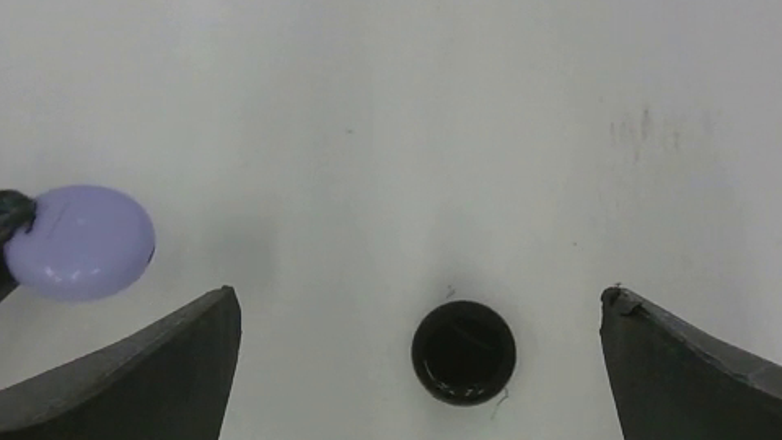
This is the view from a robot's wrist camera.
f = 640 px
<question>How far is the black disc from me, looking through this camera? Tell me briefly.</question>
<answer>I'd estimate 29.2 cm.</answer>
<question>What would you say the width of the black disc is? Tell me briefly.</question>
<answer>Roughly 4.9 cm.</answer>
